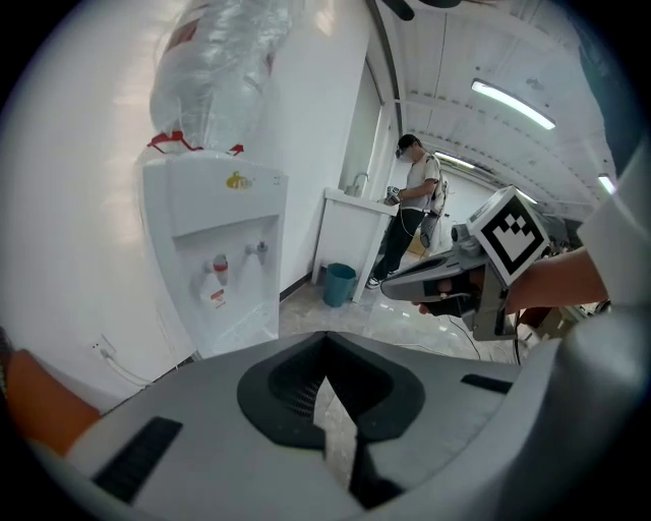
<question>Distance between the spot at (358,261) and the spot at (202,223) please
A. 3679 mm
B. 1076 mm
C. 582 mm
D. 1990 mm</question>
<answer>B</answer>
<question>Distance between the spot at (316,264) and the spot at (392,231) please
A. 342 mm
B. 1349 mm
C. 540 mm
D. 854 mm</question>
<answer>D</answer>
<question>Distance between the spot at (286,183) and the spot at (404,153) please
A. 728 mm
B. 3136 mm
C. 1511 mm
D. 351 mm</question>
<answer>C</answer>
<question>is the camera less than 340 mm away from the spot at (202,223)
A. No
B. Yes</question>
<answer>B</answer>
<question>Let me know whether the spot at (358,261) is farther from the camera than 2000 mm.
A. No
B. Yes</question>
<answer>A</answer>
<question>In terms of depth, which comes first from the camera: the spot at (392,231) or the spot at (430,180)?
A. the spot at (392,231)
B. the spot at (430,180)</question>
<answer>B</answer>
